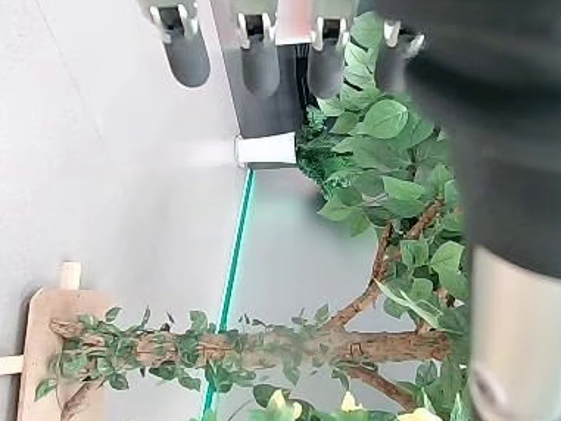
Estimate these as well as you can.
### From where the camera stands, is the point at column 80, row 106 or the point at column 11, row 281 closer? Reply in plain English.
The point at column 11, row 281, by the look of it.

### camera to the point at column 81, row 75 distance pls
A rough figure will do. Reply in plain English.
Depth: 118 cm.

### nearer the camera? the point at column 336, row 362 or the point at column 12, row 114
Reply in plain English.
The point at column 336, row 362 is nearer.

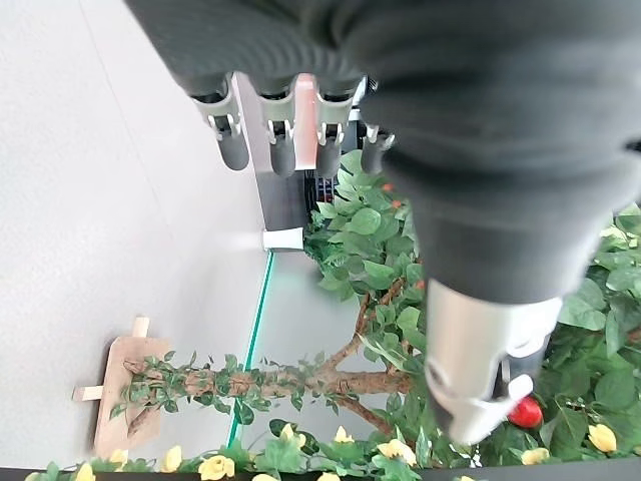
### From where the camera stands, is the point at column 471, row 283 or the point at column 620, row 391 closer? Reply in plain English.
The point at column 471, row 283, by the look of it.

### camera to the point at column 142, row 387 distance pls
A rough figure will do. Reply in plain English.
Depth: 71 cm.

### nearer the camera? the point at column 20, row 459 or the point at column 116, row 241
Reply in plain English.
The point at column 20, row 459 is nearer.

